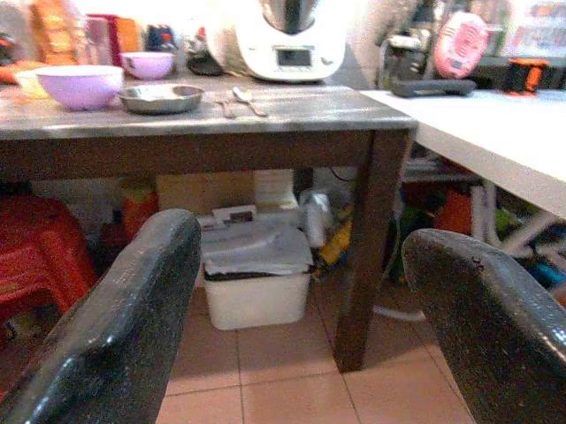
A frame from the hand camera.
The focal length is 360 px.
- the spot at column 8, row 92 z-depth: 79.4 centimetres
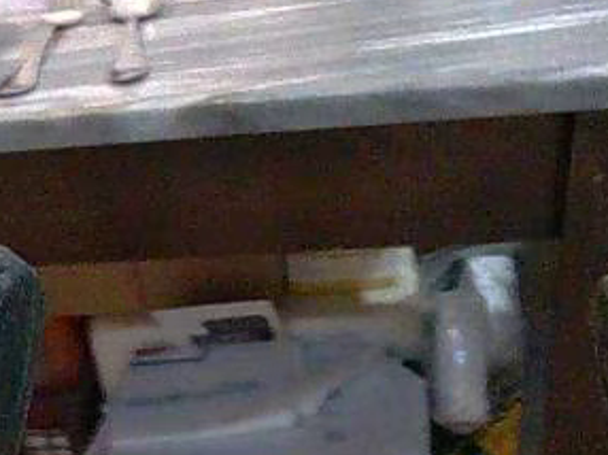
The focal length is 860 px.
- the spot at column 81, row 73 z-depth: 44.6 centimetres
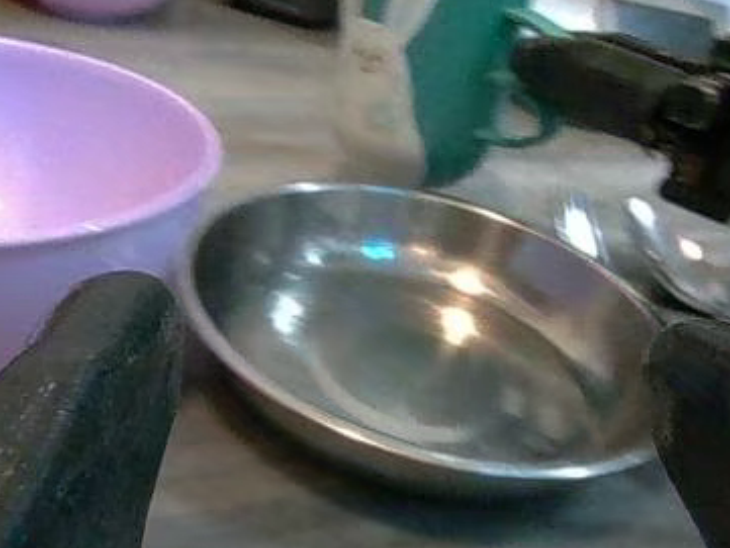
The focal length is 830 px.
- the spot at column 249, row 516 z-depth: 19.5 centimetres
